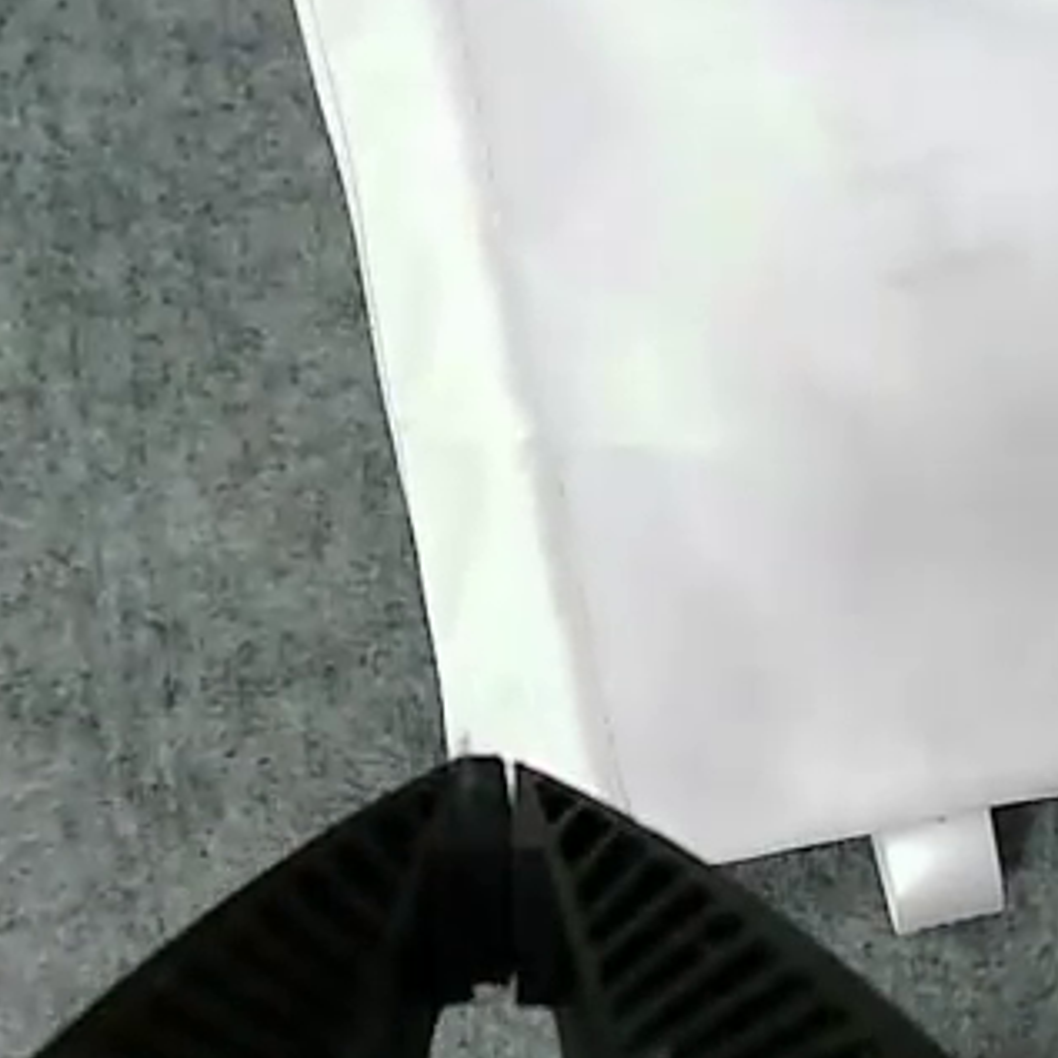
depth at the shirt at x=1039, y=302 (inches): 8
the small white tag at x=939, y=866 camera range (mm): 194
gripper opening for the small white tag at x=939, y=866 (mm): 15
